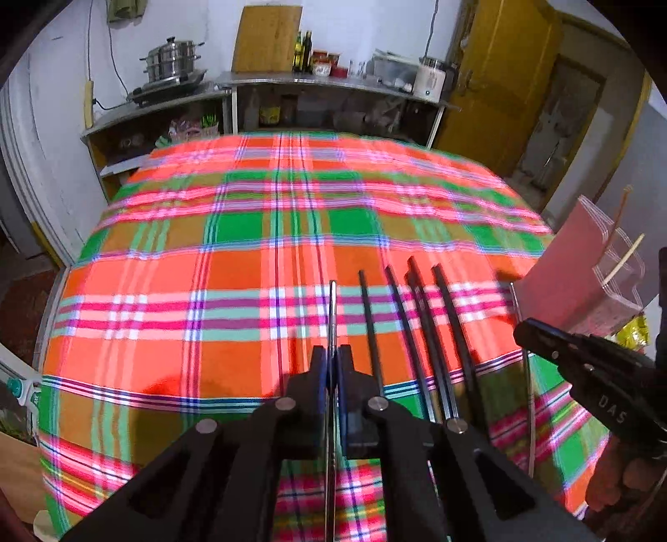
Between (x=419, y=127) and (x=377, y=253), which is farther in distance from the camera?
(x=419, y=127)

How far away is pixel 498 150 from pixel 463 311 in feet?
6.088

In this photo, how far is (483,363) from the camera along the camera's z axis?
185 mm

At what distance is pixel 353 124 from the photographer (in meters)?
1.259

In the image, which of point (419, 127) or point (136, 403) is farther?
point (419, 127)

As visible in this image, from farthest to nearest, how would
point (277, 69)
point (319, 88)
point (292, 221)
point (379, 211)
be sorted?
point (319, 88), point (277, 69), point (379, 211), point (292, 221)

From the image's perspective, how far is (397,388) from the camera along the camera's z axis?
6.56 inches

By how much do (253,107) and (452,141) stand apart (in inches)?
45.02

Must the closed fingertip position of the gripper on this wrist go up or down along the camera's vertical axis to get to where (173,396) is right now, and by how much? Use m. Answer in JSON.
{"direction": "down", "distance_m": 0.038}

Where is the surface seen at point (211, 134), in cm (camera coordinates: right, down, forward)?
(-49.8, -64.5, 86.2)

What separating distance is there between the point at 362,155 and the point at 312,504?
0.445m

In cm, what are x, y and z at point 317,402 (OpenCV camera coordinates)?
(-0.4, 3.9, 8.1)

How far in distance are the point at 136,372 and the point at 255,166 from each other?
0.294 metres

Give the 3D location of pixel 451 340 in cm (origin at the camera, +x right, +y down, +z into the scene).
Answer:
(10.2, 4.5, 19.5)

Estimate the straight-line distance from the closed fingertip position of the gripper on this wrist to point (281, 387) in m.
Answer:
0.050

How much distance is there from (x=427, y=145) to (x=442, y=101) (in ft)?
0.929

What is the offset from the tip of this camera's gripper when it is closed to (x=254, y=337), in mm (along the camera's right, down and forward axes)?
(-52, 1, 42)

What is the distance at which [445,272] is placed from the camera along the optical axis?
0.783 ft

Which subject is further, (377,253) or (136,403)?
(377,253)

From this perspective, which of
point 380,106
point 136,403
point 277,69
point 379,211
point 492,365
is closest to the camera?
point 136,403

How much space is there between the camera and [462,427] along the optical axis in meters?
0.063

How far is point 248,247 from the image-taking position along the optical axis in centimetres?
21.7

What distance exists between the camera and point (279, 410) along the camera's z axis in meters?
0.075

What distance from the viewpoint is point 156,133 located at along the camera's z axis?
0.817 meters

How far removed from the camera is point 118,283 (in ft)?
0.575

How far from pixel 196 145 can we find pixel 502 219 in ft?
1.726

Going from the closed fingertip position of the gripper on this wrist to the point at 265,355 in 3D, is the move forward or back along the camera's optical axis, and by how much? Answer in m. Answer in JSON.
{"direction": "forward", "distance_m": 0.036}
